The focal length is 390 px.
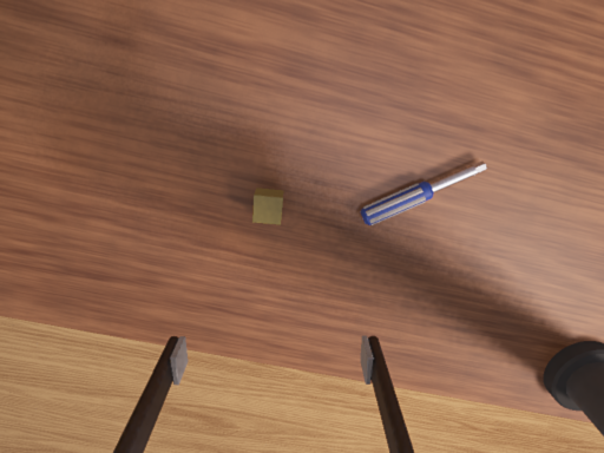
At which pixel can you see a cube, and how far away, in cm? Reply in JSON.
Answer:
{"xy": [268, 205], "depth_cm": 36.9}

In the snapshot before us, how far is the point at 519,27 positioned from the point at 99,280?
0.476m

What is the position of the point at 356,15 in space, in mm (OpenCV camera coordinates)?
(47, -182, 340)

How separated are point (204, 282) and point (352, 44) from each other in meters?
0.278

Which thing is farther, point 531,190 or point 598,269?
point 598,269

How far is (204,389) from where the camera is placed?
1.441 metres

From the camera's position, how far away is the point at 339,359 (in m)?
0.465

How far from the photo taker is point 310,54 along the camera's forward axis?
350 millimetres

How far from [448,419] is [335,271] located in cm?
140.6

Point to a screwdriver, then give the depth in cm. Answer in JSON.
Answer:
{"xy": [414, 195], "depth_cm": 37.8}

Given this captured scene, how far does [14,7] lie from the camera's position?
0.331 meters

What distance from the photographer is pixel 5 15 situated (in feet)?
1.092

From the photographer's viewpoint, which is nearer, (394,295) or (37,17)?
(37,17)

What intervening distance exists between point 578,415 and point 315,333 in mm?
365

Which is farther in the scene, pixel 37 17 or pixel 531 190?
pixel 531 190

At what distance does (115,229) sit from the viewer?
0.401 meters

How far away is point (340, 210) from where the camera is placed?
401mm

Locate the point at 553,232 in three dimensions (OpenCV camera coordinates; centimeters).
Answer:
(26.6, 0.7, 41.6)

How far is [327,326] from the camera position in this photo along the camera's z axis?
1.471ft
